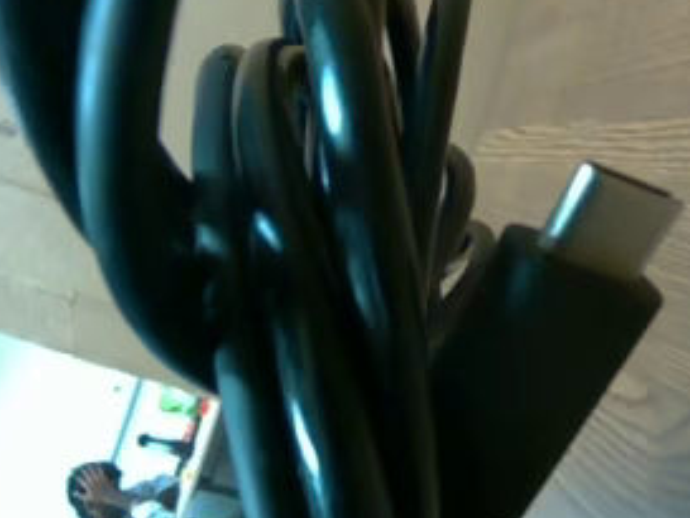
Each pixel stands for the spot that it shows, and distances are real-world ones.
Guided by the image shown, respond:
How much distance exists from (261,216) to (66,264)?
80.2 cm

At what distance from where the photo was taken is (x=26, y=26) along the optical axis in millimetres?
62

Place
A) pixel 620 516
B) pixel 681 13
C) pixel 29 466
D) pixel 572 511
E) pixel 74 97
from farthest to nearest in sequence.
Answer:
pixel 29 466
pixel 681 13
pixel 572 511
pixel 620 516
pixel 74 97

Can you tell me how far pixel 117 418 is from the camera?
153.86 inches

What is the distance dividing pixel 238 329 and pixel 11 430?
4.149 m

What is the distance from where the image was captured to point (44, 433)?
3.884 meters

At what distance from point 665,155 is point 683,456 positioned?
195mm

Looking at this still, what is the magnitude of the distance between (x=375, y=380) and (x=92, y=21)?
0.121 feet

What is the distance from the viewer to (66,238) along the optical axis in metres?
0.823

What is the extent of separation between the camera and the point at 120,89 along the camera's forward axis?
6.4 cm

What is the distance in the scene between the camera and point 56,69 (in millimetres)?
64

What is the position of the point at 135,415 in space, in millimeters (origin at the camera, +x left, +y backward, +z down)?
(891, -3621, 666)

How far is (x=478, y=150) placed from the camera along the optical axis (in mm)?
880

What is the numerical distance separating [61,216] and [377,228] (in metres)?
0.797

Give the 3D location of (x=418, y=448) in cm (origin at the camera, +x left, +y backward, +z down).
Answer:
(-0.6, -7.1, 1.6)

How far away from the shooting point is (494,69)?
0.898m

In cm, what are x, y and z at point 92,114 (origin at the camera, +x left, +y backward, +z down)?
(1.9, -6.4, -1.1)

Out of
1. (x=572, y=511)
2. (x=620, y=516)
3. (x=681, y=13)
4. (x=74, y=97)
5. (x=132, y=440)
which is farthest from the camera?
(x=132, y=440)

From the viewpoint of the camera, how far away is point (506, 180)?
764mm

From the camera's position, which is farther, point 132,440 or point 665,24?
point 132,440

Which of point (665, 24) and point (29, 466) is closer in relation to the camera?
point (665, 24)

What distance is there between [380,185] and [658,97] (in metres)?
0.519

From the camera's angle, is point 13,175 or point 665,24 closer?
point 665,24
